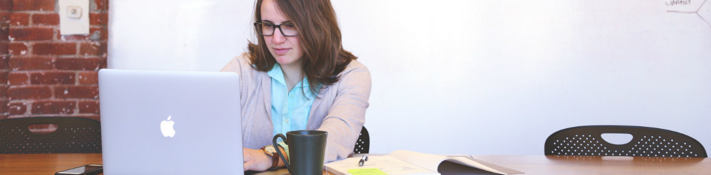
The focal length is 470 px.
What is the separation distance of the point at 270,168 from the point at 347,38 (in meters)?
1.36

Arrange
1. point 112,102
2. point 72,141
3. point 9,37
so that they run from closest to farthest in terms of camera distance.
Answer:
1. point 112,102
2. point 72,141
3. point 9,37

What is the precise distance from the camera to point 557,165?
3.80 feet

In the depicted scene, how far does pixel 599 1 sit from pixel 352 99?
5.10 ft

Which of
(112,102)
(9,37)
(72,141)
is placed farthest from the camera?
(9,37)

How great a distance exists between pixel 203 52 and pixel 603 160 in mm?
1788

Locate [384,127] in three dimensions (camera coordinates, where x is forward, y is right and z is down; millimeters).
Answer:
(2379, 146, 203)

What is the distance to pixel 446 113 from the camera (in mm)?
2367

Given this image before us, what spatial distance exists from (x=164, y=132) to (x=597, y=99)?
216 centimetres

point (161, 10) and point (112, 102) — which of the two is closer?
point (112, 102)

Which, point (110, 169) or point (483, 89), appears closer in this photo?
point (110, 169)

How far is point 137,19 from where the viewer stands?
2.26 m

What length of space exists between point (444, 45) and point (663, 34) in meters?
1.05

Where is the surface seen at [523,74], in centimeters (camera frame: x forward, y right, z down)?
(233, 83, -7)

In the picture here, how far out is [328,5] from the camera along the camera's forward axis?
4.93ft

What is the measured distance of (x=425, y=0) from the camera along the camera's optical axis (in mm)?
2312

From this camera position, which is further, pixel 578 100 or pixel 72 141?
pixel 578 100

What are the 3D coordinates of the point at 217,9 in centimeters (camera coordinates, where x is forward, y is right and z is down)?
(229, -67, -38)

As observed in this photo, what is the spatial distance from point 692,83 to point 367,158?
2.04m

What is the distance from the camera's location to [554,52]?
7.59ft

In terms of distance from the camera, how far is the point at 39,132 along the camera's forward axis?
2.20 m

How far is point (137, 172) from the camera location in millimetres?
826

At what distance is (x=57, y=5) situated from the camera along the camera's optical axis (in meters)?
2.13
